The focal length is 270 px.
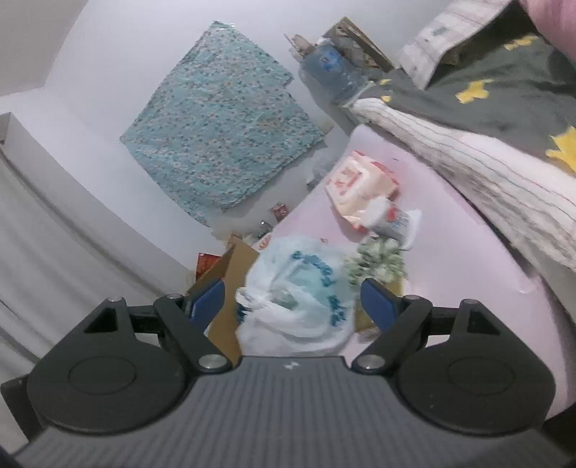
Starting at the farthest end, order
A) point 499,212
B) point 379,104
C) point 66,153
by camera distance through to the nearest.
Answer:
point 66,153
point 379,104
point 499,212

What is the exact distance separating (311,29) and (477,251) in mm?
1870

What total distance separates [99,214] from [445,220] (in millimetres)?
1916

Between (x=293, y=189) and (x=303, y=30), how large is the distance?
4.024 feet

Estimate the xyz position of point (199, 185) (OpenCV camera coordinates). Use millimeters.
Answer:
(-726, -278, 2038)

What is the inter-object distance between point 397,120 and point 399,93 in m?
0.100

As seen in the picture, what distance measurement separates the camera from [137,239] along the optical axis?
5.260ft

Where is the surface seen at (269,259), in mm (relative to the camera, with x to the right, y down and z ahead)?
(-36, 62, 426)

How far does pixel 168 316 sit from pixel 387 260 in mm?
301

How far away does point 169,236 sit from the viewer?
1.819m

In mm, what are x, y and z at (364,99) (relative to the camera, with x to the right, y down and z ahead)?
(204, -336, 679)

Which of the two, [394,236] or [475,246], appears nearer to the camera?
[475,246]

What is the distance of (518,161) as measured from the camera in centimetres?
20.9

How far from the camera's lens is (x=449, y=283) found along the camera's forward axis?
0.835ft

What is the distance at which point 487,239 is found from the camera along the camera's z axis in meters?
0.236

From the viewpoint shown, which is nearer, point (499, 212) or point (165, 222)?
point (499, 212)

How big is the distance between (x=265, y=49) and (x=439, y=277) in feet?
6.141

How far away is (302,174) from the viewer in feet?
6.773

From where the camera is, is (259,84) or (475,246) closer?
(475,246)

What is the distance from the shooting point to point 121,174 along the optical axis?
1.786 meters

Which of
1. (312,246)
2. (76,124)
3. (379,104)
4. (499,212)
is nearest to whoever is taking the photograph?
(499,212)

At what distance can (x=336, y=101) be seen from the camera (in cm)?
172.3

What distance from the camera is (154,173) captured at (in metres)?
1.995
